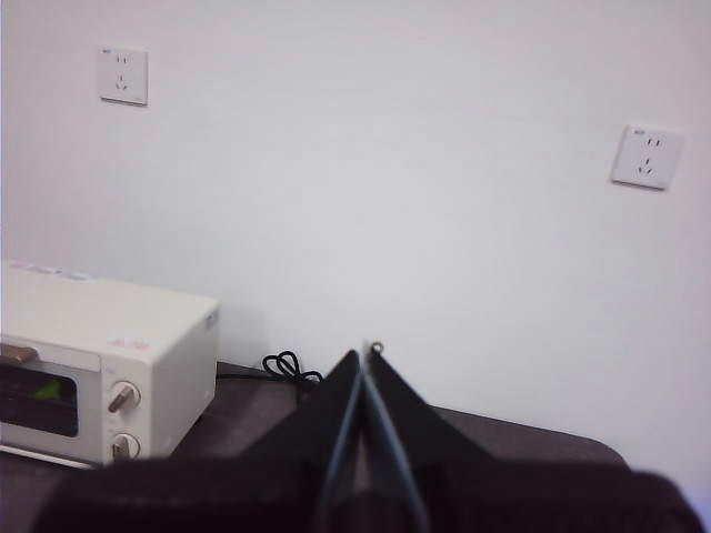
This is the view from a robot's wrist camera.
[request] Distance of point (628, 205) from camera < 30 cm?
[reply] no
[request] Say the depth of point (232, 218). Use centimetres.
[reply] 90.0 cm
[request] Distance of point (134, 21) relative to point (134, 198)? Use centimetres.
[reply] 29.7 cm
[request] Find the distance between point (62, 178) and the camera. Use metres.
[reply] 0.926 m
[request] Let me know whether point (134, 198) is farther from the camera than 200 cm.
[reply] no
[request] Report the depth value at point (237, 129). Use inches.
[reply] 33.8 in
